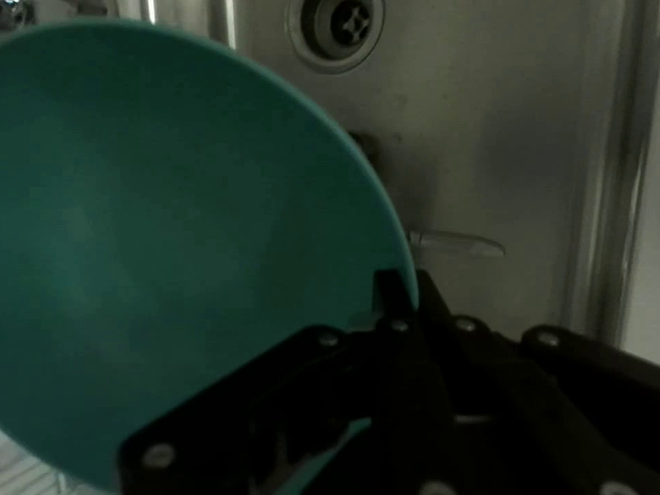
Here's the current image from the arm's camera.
### Find the distance between the teal bowl at <140, 241> and the camera. Give it in meters. Digits only.
0.216

### depth of pixel <526, 301>
Give it in meters. Digits only.
0.496

### Work out whether pixel <474, 43> or pixel <650, 377> is the more distant one.
pixel <474, 43>

### Estimate the camera's range to pixel <334, 298>. Give it in meters. Digits only.
0.196

### For this image, determine the depth of pixel <214, 226>. Give it in meters. Digits only.
0.210

### Estimate the distance between the camera and pixel <38, 225>. Give it in meters. Digits only.
0.201

